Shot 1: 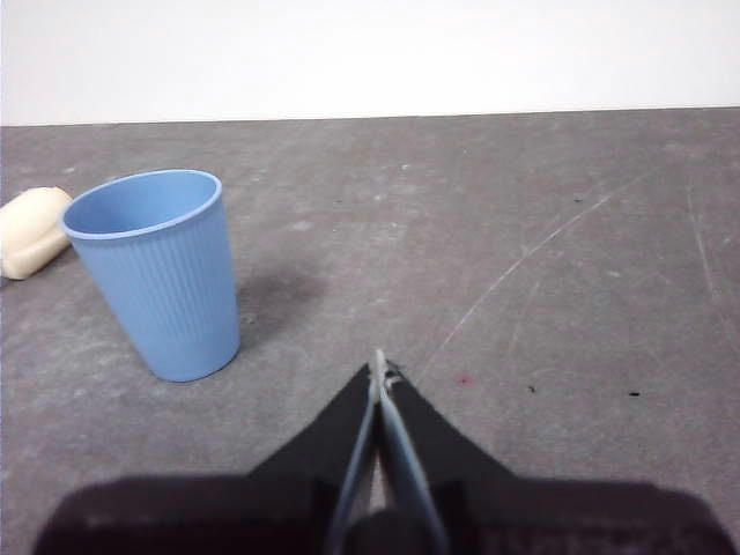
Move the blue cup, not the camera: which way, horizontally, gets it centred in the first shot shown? right
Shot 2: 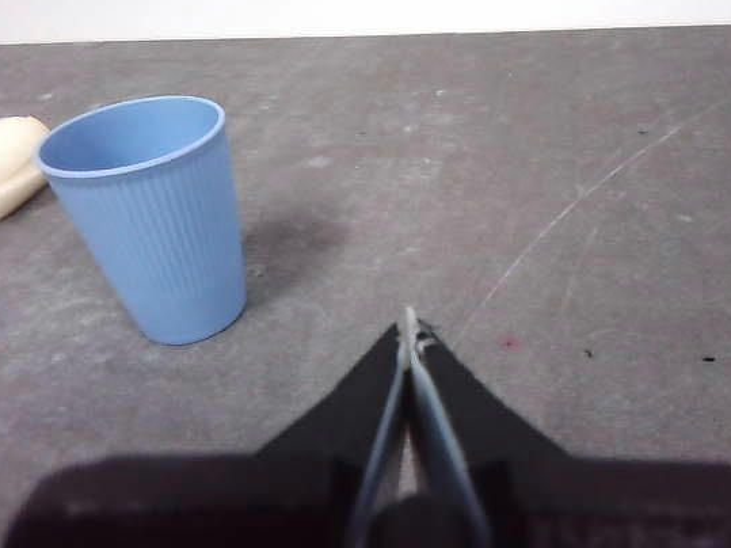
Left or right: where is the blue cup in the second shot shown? left
